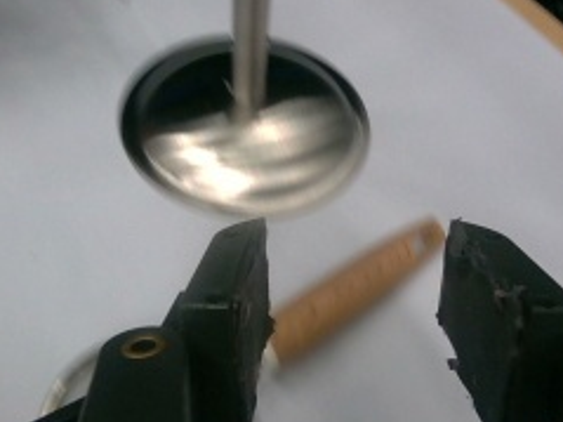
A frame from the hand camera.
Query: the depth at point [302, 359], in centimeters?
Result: 23.0cm
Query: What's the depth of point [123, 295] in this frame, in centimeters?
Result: 24.0cm
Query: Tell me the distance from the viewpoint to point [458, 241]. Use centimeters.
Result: 9.6cm
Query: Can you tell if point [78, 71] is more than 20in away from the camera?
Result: no
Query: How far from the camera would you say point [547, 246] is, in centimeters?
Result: 28.0cm
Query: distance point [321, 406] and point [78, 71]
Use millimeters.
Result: 244mm
